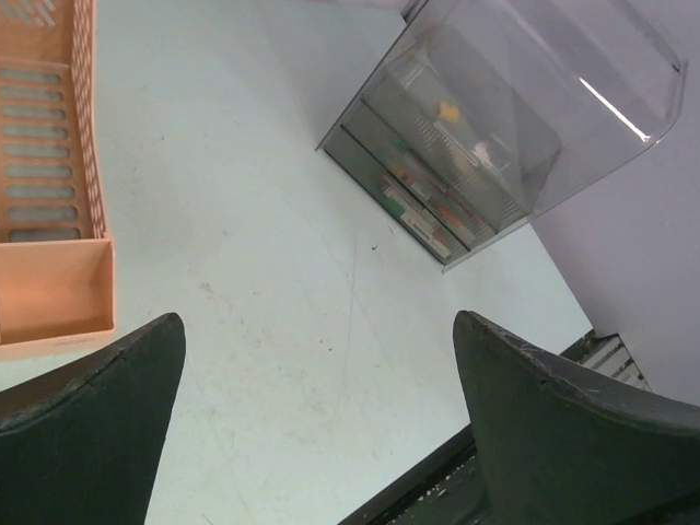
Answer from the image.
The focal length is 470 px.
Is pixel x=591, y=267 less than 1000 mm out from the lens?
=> yep
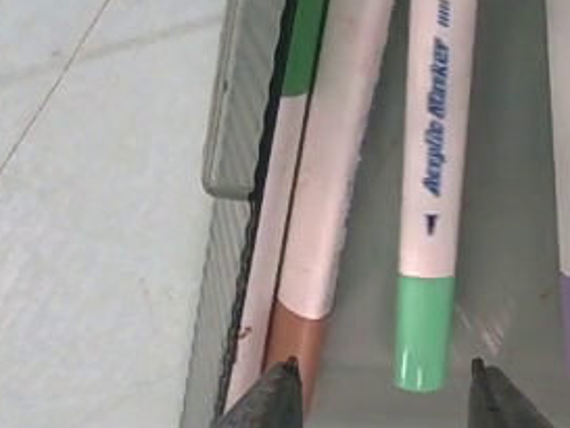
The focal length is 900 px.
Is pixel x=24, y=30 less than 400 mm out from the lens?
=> yep
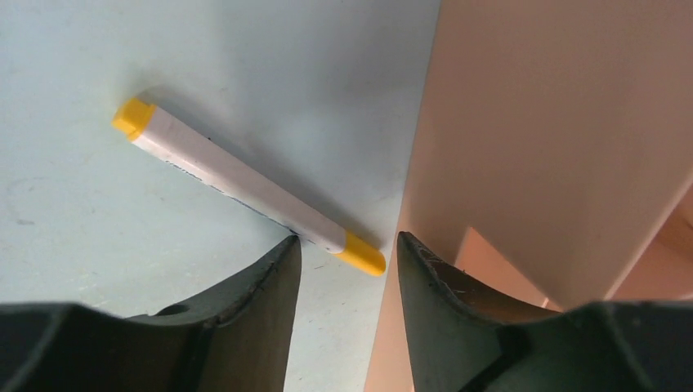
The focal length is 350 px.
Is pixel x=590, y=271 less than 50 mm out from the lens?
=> nope
